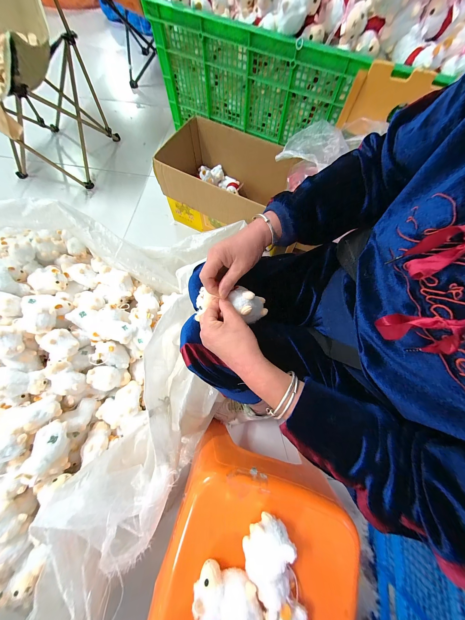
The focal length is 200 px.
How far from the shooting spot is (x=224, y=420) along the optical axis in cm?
66.8

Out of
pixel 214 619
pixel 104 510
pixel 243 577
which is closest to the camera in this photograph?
pixel 214 619

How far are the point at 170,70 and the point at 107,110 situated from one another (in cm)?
76.4

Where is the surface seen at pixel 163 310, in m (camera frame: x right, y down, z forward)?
(-0.242, 0.002, 0.702)

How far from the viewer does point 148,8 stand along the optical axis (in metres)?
0.58

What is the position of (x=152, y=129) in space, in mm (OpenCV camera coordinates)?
(-472, -1073, 1190)

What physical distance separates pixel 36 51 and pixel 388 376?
4.207ft

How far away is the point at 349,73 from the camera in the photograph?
52.5 cm

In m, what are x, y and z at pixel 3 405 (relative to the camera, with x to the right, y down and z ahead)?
(-0.594, 0.247, 0.521)

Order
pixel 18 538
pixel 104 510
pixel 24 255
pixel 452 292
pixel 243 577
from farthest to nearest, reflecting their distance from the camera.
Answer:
pixel 24 255, pixel 18 538, pixel 104 510, pixel 243 577, pixel 452 292

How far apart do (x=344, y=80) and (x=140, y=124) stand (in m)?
1.15

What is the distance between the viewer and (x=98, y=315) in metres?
0.61

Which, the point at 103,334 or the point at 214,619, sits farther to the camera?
the point at 103,334

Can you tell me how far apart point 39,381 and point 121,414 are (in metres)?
0.24

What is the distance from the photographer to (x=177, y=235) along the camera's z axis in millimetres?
984

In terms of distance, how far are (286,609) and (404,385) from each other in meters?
0.40

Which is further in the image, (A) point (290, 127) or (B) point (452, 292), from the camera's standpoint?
(A) point (290, 127)

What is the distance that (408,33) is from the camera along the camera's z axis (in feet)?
1.57

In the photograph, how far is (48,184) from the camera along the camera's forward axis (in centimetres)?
105.5

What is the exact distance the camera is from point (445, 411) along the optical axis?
185 mm

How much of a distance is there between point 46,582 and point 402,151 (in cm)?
100.2

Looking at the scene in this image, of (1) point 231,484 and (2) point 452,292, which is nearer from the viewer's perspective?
(2) point 452,292

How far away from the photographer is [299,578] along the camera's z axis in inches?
13.44
